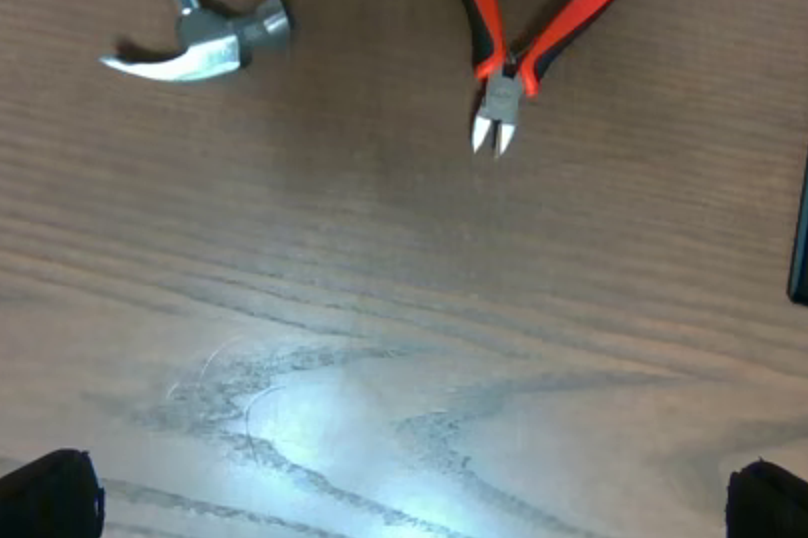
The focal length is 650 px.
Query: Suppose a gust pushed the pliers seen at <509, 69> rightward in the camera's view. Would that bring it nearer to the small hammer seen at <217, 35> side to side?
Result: No.
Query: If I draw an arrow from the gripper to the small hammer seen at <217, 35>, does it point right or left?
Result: Left.
